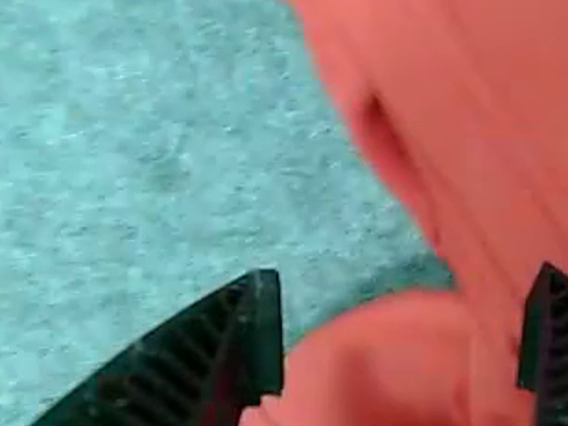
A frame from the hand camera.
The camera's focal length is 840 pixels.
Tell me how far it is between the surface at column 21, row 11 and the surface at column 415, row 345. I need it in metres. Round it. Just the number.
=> 0.12
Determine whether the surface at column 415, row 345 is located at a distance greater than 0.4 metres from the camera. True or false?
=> False.
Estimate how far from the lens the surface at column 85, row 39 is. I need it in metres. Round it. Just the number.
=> 0.19
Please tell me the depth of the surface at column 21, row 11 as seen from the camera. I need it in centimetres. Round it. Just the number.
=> 19
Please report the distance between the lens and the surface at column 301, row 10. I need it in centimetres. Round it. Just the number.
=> 19
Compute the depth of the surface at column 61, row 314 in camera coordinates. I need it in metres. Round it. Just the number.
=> 0.21
